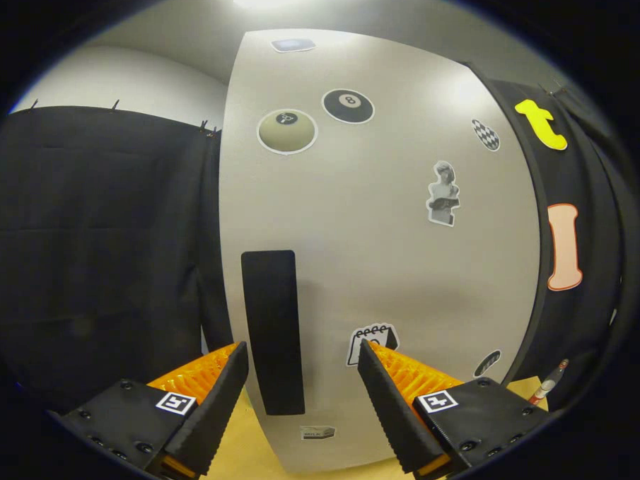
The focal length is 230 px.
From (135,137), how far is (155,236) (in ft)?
1.332

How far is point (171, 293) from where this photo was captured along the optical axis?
587 mm

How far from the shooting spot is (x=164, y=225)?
601 mm

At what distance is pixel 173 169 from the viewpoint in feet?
2.106

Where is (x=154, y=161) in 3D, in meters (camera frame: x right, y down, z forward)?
(-0.540, -0.313, 0.583)

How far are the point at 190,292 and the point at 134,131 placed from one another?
66.6 centimetres

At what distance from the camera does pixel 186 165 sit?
2.243 feet

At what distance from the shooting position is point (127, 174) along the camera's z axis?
0.500 meters

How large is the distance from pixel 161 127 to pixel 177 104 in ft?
2.308

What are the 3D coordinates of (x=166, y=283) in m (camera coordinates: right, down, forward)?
(-0.465, 0.144, 0.582)

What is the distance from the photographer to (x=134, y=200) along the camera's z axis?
52.5 cm

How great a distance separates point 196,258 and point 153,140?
0.516 metres

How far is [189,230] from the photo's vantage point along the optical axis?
66.8cm

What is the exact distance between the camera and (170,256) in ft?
1.990

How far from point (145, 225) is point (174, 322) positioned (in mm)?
359

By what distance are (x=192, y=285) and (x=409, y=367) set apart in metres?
0.714

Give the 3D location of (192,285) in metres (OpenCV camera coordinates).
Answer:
(-0.407, 0.161, 0.645)

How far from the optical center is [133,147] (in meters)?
0.506
